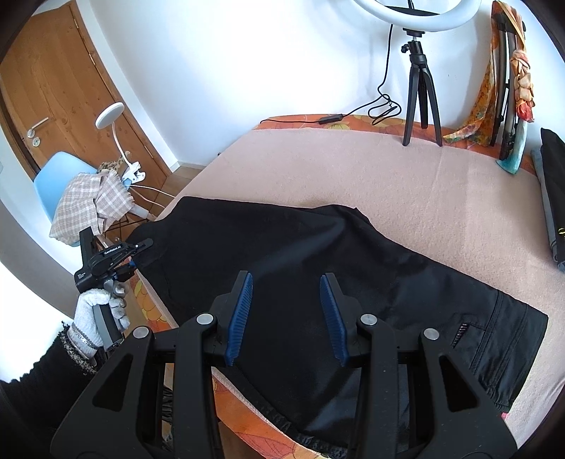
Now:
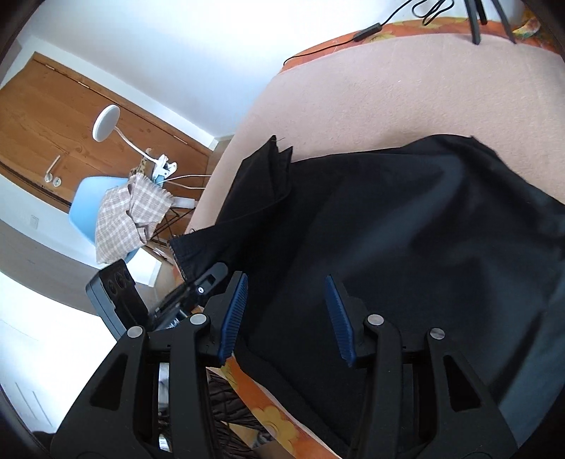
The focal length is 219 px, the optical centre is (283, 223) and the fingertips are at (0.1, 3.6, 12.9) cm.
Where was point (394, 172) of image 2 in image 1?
[303, 222]
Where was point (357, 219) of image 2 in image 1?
[274, 244]
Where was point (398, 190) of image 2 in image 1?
[300, 231]
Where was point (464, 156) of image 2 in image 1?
[346, 218]
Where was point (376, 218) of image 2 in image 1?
[285, 246]
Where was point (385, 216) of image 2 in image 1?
[291, 245]
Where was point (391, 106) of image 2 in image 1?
[319, 182]
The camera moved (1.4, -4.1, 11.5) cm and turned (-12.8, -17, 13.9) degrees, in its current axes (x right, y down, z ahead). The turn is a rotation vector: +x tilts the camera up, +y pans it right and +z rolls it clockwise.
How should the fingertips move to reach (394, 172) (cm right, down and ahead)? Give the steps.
Match in image 1: (303, 222)
Lens distortion: too large to triangulate
Depth ~ 15.3 cm
Right of the camera ~ 8.8 cm
Down from the camera ~ -4.0 cm
From the fingertips = (right, down, depth) - fingertips = (8.8, -4.0, 15.3) - (0.1, 3.6, 12.9) = (8.7, -7.6, 2.4) cm
Would the fingertips close on that exact spot? no
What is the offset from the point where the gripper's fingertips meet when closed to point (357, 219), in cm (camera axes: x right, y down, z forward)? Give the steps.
Match in image 1: (274, 244)
Lens distortion: small
Without the rotation = (274, 244) rotated by (12.8, 17, -13.9) degrees = (339, 188)
Shift in y = 188 - 219 = -31 px
Pixels from centre = 188 - 223 = -35 px
Depth = (focal length * move down - pixels from centre * move ahead) / shift = (219 * (-4.1) - (-35) * 11.5) / (-31) = (-897.9 - (-402.5)) / (-31) = -495.4 / (-31) = 16.0 cm
Right of the camera ~ 5.7 cm
Down from the camera ~ -0.3 cm
From the fingertips = (right, down, depth) - fingertips = (5.7, -0.3, 16.0) - (0.1, 3.6, 12.9) = (5.6, -3.9, 3.1) cm
Would the fingertips close on that exact spot? no
